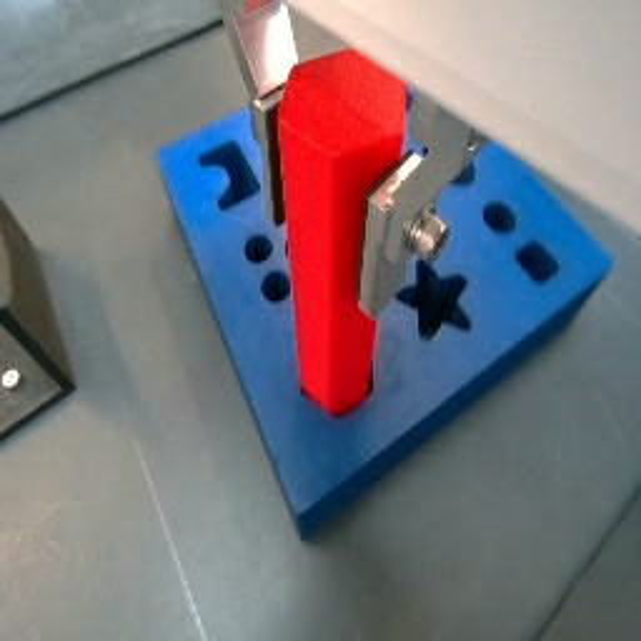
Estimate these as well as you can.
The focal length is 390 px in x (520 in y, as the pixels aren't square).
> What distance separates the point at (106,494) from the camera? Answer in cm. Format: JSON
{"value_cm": 23.7}
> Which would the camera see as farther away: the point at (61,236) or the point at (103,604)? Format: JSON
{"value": "point at (61,236)"}
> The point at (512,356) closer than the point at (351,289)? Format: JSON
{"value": false}
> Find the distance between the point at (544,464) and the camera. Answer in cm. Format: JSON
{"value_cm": 24.1}
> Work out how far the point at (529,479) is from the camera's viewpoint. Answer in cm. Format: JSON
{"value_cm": 23.7}
